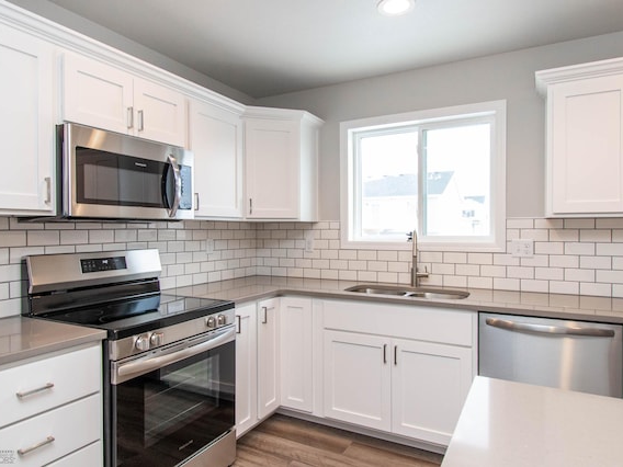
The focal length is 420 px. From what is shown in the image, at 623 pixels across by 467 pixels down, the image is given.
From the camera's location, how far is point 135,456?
5.58 feet

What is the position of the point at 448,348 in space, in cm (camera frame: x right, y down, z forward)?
(75, 63, 234)

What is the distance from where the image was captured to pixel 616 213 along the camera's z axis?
2220 mm

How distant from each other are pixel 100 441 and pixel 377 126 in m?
2.59

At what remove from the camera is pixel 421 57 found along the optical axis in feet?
9.21

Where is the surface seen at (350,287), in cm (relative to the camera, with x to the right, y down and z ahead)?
(27, 37, 291)

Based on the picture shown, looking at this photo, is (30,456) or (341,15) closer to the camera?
(30,456)

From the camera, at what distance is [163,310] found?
6.61ft

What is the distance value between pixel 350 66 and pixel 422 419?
232 cm

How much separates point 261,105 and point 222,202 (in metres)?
1.29

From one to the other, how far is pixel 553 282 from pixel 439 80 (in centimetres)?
152

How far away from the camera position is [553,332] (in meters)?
2.08

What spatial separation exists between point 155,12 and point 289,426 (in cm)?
260

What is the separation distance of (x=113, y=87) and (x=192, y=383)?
4.82 ft

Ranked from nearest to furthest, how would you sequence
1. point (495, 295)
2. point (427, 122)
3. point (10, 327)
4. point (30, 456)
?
point (30, 456) → point (10, 327) → point (495, 295) → point (427, 122)

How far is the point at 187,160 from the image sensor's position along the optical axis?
237cm

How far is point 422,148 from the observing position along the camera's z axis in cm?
309

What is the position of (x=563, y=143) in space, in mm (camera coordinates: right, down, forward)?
(1364, -491, 2318)

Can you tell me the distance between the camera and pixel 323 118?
11.0 ft

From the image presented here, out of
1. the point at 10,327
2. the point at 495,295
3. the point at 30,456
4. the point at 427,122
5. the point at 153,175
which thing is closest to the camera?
the point at 30,456

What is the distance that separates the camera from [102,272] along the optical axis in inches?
86.1

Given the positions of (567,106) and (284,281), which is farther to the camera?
(284,281)

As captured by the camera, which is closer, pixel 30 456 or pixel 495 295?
pixel 30 456
